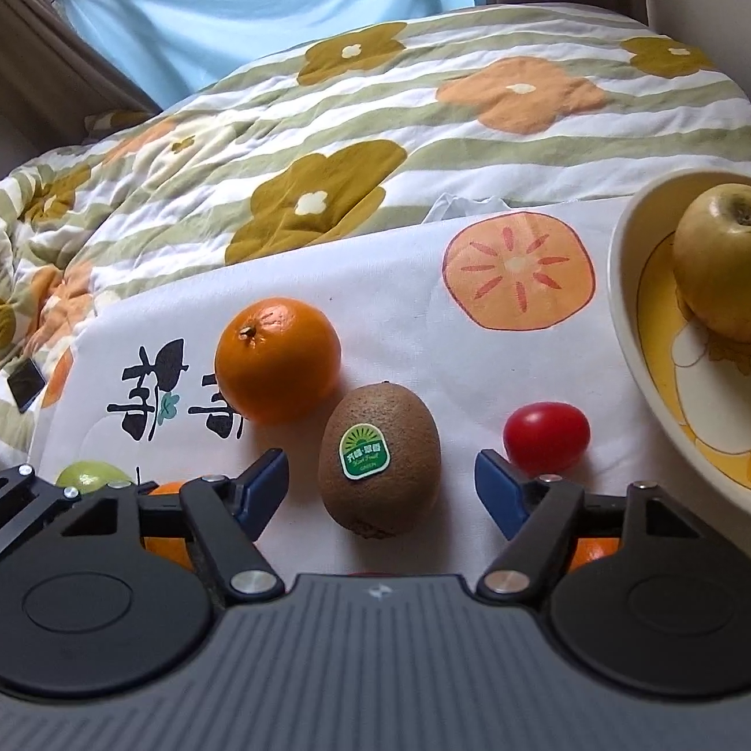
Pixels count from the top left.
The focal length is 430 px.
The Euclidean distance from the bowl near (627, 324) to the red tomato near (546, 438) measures 6 cm.
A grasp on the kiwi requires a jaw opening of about 5 cm.
